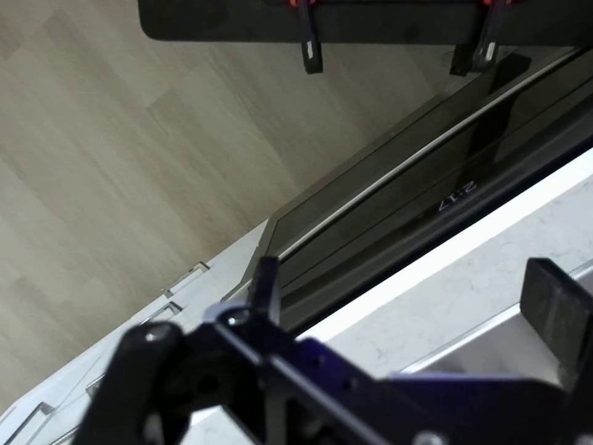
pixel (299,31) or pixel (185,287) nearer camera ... Pixel (299,31).
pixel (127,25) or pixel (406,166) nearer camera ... Pixel (406,166).
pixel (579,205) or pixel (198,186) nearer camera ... Pixel (579,205).
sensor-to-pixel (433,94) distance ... 134 cm.
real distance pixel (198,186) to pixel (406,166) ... 92 cm.
